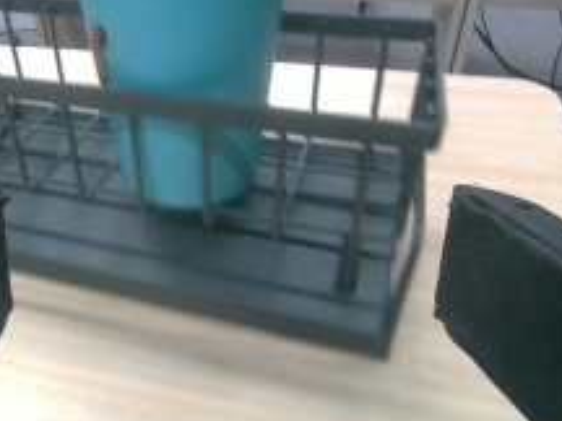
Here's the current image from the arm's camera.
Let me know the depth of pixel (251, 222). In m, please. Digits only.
0.259
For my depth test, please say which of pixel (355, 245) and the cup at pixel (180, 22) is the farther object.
pixel (355, 245)
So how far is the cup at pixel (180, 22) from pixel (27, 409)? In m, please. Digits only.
0.154
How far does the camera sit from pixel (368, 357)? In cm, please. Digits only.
24.0
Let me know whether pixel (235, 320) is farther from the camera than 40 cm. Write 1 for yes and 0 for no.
0
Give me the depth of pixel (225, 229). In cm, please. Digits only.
25.6
